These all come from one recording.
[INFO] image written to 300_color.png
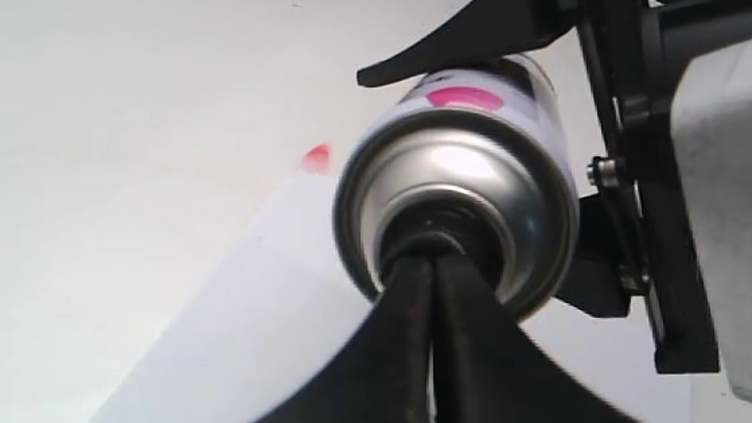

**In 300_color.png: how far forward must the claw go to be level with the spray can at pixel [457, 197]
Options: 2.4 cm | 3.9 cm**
2.4 cm

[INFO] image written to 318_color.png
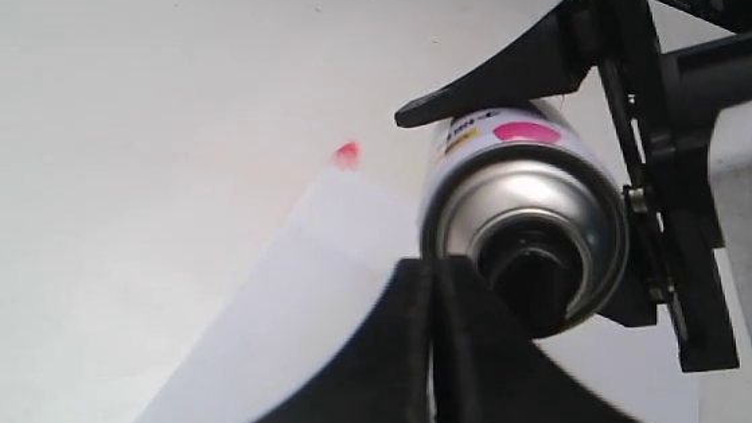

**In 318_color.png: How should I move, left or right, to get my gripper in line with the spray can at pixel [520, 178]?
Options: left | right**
right

